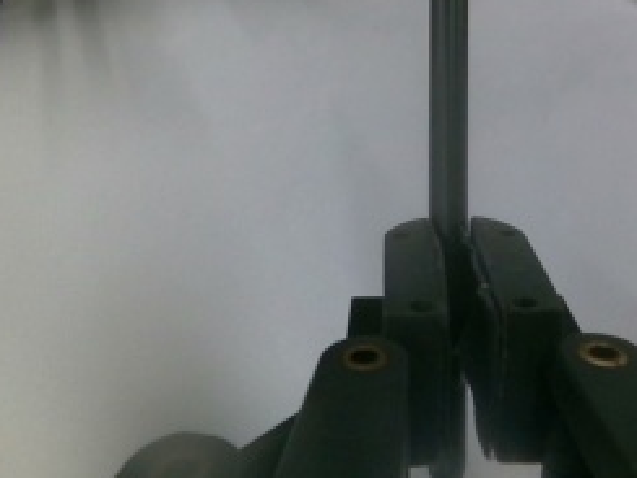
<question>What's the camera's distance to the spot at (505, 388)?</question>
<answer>The camera's distance to the spot at (505, 388) comes out to 2.9 inches.</answer>
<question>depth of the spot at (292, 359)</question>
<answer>From where the picture was taken, the spot at (292, 359) is about 6.8 inches away.</answer>
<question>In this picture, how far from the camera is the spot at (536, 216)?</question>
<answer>From the viewpoint of this photo, the spot at (536, 216) is 7.1 inches away.</answer>
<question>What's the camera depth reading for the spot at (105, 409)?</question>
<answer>The spot at (105, 409) appears at a camera distance of 7.1 inches.</answer>
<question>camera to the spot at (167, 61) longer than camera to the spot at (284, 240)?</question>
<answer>yep</answer>
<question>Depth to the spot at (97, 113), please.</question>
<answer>The spot at (97, 113) has a depth from the camera of 11.0 inches.</answer>
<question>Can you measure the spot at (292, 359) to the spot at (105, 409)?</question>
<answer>Measured in 3D, the distance from the spot at (292, 359) to the spot at (105, 409) is 2.3 inches.</answer>
